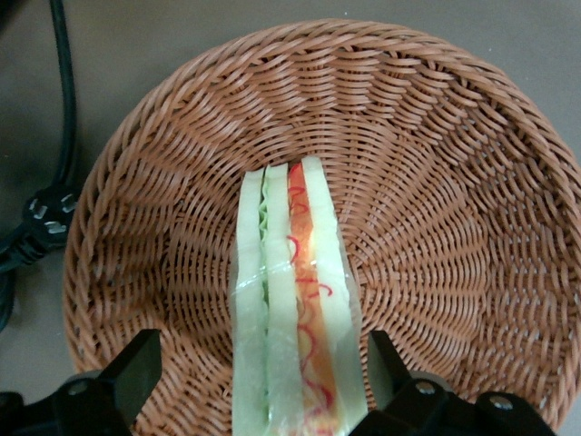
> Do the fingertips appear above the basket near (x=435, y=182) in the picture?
No.
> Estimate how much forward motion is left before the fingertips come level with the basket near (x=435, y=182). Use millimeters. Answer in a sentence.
Projected onto the approach axis, the distance from the fingertips to the basket near (x=435, y=182) comes to 76mm.
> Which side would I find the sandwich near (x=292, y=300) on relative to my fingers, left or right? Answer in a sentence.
To bring the tool in line with the sandwich near (x=292, y=300), nudge it right.
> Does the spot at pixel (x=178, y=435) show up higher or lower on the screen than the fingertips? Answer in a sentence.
In the photo, the spot at pixel (x=178, y=435) appears lower than the fingertips.
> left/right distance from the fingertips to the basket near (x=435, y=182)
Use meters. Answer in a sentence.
The side-to-side move that centers the gripper on the basket near (x=435, y=182) is 0.105m right.
